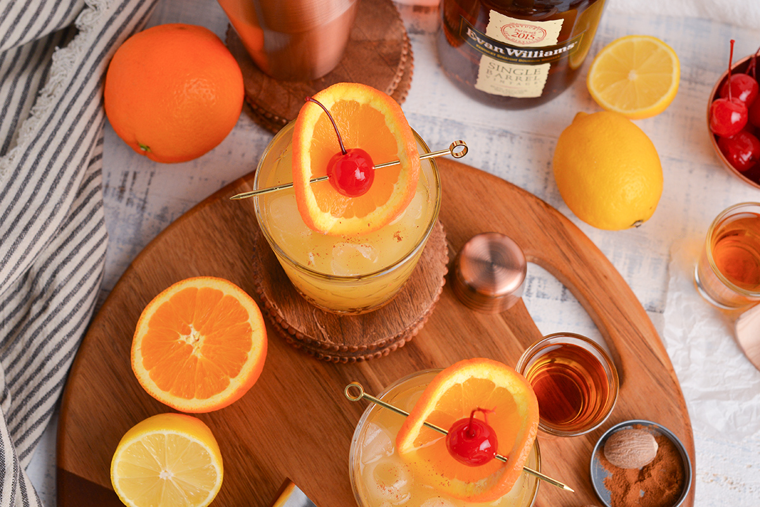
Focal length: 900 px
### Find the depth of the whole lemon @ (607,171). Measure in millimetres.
Roughly 497 mm

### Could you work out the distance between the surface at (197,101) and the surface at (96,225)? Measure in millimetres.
Roughly 98 mm

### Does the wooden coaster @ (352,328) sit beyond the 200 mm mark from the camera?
Yes

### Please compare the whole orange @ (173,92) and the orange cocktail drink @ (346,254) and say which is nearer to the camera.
The orange cocktail drink

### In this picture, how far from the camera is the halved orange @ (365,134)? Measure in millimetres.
Roughly 411 mm

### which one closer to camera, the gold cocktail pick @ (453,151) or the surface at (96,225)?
The gold cocktail pick @ (453,151)

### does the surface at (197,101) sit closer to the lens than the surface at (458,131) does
Yes

